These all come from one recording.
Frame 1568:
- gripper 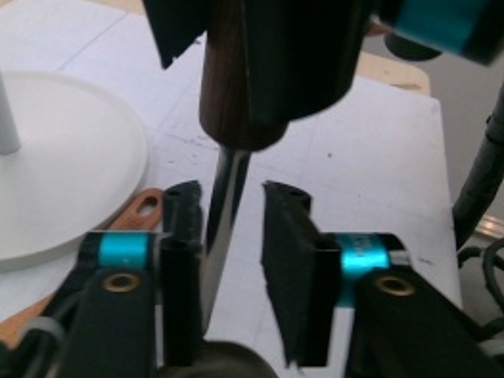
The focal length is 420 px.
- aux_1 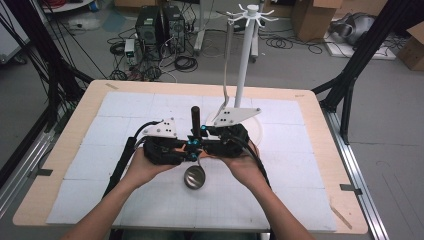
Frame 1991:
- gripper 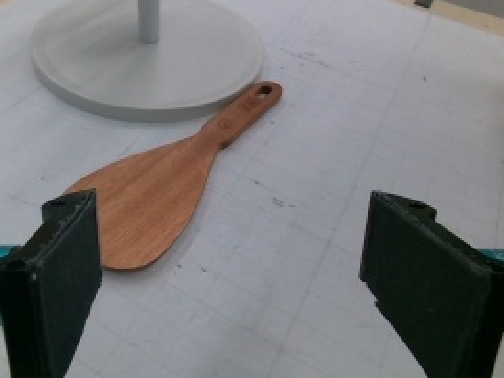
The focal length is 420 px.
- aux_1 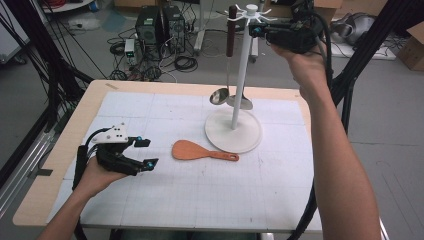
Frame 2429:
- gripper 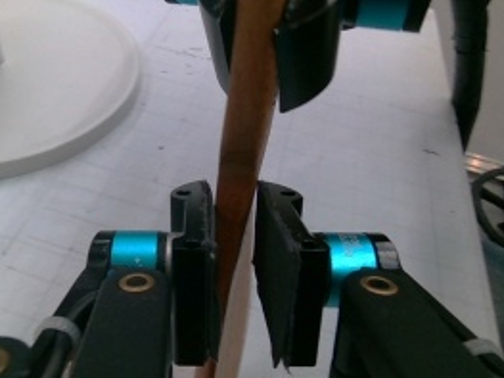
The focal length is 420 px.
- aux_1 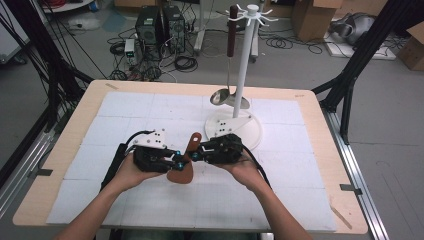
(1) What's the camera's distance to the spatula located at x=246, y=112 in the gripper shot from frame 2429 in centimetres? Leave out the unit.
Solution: 8.3
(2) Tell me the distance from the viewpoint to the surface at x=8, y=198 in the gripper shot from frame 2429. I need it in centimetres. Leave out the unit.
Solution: 21.3
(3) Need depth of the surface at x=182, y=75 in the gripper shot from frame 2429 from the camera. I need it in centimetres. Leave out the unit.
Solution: 31.5
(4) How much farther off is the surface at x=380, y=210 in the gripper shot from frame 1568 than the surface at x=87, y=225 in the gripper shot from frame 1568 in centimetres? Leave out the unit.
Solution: 8.6
